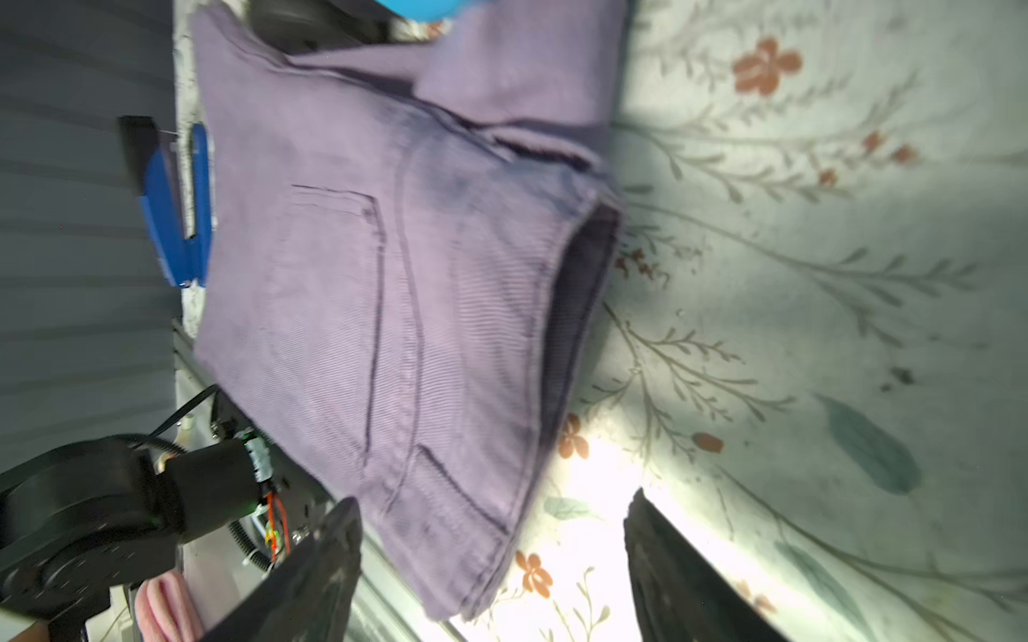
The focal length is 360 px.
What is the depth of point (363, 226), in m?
0.154
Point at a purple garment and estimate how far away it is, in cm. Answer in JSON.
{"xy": [415, 239], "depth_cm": 11.7}
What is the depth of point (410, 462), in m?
0.156
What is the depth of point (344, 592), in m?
0.077
